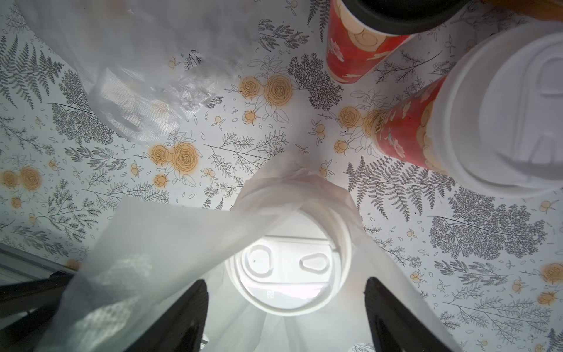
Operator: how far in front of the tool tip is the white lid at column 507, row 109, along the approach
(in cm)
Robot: 4.4 centimetres
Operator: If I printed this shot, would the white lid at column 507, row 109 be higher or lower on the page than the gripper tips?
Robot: Higher
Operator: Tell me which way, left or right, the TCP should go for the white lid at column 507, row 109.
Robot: Right
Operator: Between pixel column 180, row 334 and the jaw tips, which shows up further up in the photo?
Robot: The jaw tips
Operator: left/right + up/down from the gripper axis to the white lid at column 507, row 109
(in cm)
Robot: Right: 11.4 centimetres / up: 7.2 centimetres
